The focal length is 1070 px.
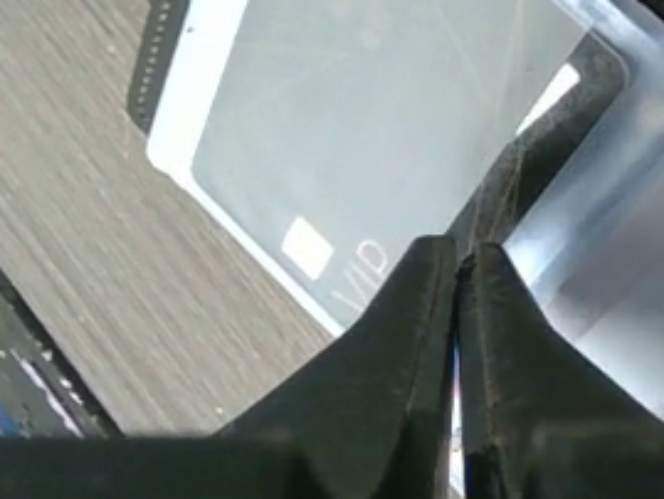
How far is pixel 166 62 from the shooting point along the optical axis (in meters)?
0.193

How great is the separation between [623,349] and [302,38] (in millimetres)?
65

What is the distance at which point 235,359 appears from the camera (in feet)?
0.804

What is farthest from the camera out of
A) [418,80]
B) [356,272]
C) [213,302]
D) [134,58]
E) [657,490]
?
[213,302]

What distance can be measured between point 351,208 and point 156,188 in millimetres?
71

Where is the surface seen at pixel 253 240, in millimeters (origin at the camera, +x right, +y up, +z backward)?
(-14, 2, -198)

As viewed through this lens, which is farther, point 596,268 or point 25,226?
point 25,226

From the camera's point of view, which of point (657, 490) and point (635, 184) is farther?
point (635, 184)

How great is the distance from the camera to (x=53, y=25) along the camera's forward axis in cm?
23.1

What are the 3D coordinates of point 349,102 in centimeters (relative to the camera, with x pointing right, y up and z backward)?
(0.3, 2.2, -16.2)

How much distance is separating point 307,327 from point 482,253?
87 mm

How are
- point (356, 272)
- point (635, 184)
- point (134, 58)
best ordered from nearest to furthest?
1. point (635, 184)
2. point (356, 272)
3. point (134, 58)

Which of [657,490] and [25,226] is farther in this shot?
[25,226]

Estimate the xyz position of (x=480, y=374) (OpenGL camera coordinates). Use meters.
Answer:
(0.014, -0.011, -0.097)

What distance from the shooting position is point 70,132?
0.813 feet

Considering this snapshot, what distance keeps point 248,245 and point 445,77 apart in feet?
0.216

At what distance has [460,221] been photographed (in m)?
0.157

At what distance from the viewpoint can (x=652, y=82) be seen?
123mm

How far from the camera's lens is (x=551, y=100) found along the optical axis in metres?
0.134

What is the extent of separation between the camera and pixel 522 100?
13.8 cm

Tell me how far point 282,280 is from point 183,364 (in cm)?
7.4

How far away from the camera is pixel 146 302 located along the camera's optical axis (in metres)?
0.263

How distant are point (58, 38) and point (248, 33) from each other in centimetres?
7.9
